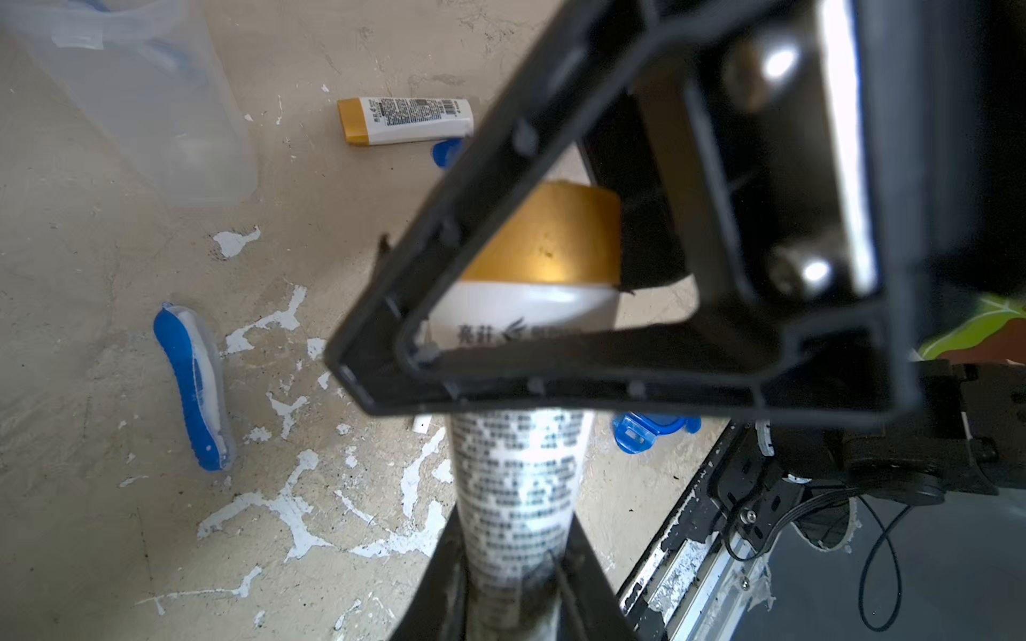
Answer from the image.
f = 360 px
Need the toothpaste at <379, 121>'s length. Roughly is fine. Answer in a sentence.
The longest visible dimension of the toothpaste at <379, 121> is 0.12 m.
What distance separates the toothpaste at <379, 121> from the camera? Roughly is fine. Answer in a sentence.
The camera is separated from the toothpaste at <379, 121> by 0.31 m.
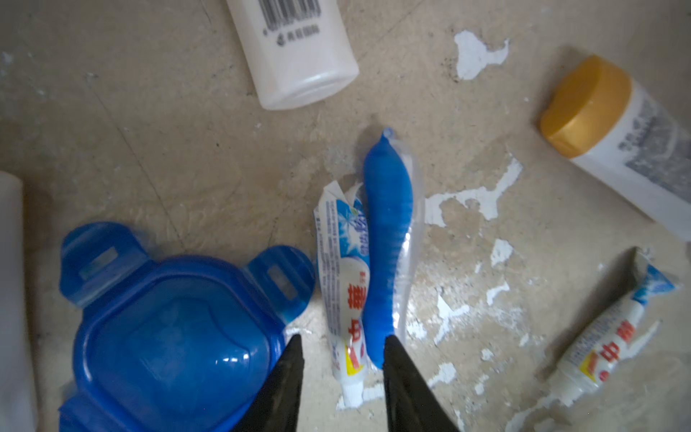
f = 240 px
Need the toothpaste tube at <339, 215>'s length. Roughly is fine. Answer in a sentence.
The longest visible dimension of the toothpaste tube at <339, 215> is 0.10 m.
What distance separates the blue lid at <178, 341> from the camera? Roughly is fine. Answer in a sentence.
The camera is separated from the blue lid at <178, 341> by 0.11 m.
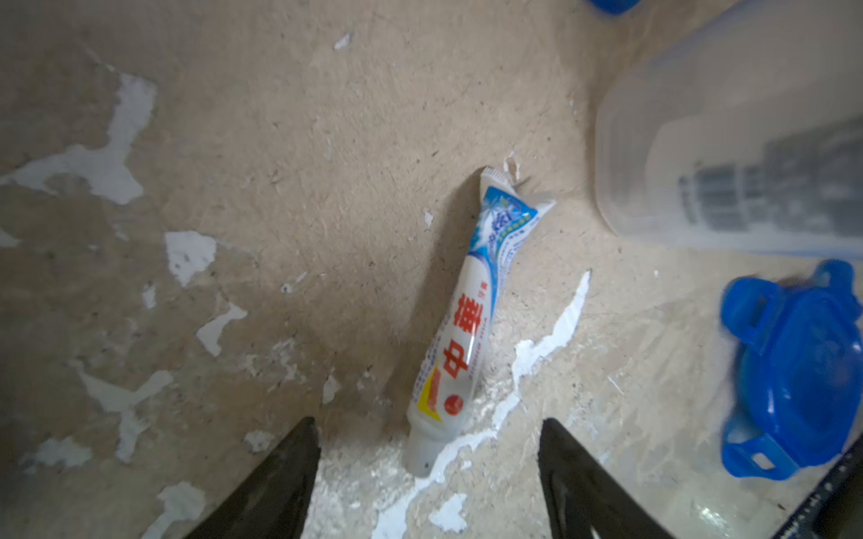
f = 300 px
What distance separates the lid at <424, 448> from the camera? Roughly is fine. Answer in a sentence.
The camera is separated from the lid at <424, 448> by 0.10 m.
